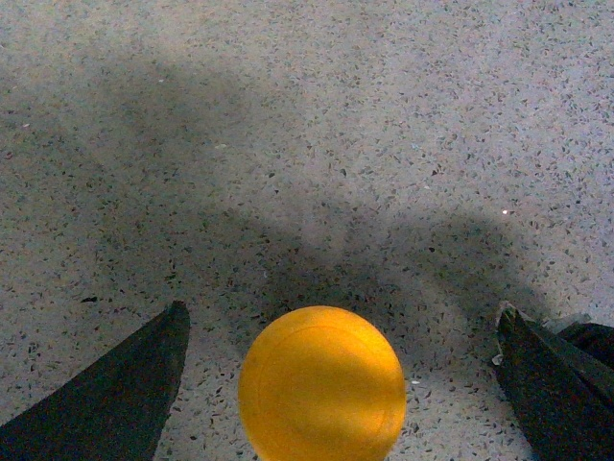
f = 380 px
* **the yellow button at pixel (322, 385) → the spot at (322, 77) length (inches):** 7.0
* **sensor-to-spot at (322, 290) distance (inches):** 6.4
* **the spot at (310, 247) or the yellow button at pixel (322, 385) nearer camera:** yellow button at pixel (322, 385)
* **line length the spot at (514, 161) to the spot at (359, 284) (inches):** 4.0
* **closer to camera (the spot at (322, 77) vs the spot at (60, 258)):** spot at (60, 258)
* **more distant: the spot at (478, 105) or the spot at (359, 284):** spot at (478, 105)
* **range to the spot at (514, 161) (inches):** 7.4
